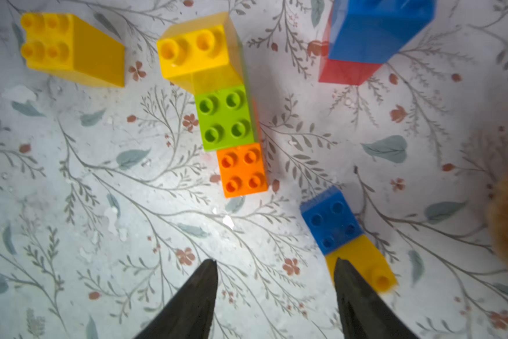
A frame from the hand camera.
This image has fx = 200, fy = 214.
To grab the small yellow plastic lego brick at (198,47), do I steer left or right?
left
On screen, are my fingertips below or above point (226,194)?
below
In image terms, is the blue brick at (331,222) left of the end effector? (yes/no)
no
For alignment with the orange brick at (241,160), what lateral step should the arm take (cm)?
2.6 to the left
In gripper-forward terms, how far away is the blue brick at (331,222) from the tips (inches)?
1.4
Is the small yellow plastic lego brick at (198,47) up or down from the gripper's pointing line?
up
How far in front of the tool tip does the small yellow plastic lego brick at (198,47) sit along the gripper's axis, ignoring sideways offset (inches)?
1.3
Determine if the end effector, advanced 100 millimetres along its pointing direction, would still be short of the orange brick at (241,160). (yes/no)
no
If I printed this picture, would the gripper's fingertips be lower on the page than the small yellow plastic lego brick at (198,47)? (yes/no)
yes
